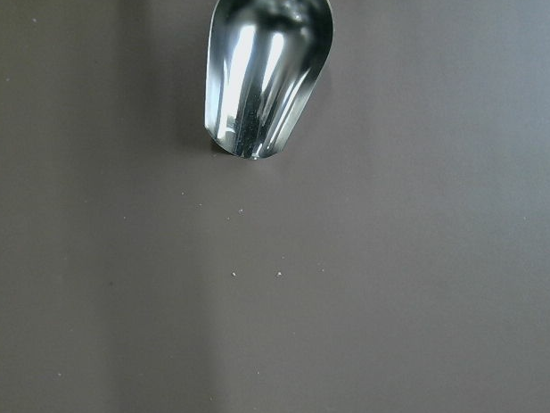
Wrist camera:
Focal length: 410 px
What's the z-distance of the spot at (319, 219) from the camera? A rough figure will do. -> About 36 cm
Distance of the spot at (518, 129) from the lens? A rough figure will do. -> About 37 cm
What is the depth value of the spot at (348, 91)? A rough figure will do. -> About 36 cm
